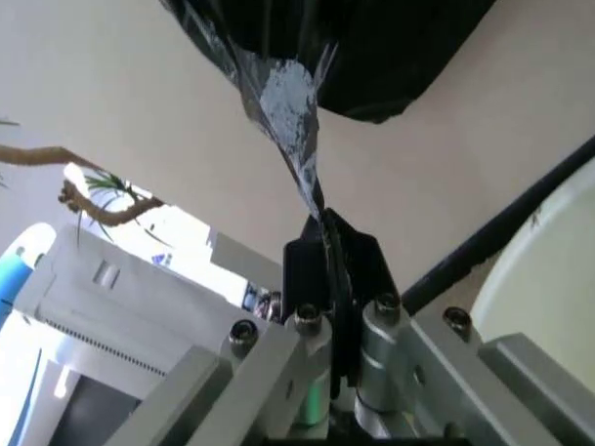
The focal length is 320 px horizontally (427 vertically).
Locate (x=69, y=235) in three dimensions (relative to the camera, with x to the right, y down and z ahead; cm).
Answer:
(-89.6, 3.7, 121.4)

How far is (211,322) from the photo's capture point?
134.7 cm

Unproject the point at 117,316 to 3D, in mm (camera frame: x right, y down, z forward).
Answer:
(-690, 269, 1190)

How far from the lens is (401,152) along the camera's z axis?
1.635 ft

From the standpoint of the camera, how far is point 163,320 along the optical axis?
126.0 centimetres

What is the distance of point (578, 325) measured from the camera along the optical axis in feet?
0.69

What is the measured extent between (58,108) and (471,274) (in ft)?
2.73

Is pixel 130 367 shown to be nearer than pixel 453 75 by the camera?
No

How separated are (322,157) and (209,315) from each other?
0.99m

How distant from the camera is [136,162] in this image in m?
0.65

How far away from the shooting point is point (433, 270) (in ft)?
2.12

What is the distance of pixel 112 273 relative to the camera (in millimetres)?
1226

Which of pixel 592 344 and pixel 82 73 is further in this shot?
pixel 82 73

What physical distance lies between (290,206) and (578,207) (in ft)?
1.57

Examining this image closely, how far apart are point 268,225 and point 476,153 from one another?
1.308 ft

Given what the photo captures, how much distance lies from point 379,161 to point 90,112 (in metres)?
0.54

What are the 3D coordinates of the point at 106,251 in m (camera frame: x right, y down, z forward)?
(-0.766, 0.085, 1.241)

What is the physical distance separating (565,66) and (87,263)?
141.5 cm

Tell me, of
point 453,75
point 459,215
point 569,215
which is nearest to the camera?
point 569,215

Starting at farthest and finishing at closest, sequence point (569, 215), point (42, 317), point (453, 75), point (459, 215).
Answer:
point (42, 317) > point (459, 215) > point (453, 75) > point (569, 215)

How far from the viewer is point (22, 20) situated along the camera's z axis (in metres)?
0.50

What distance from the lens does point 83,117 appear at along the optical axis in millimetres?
600

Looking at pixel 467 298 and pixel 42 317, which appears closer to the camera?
pixel 467 298
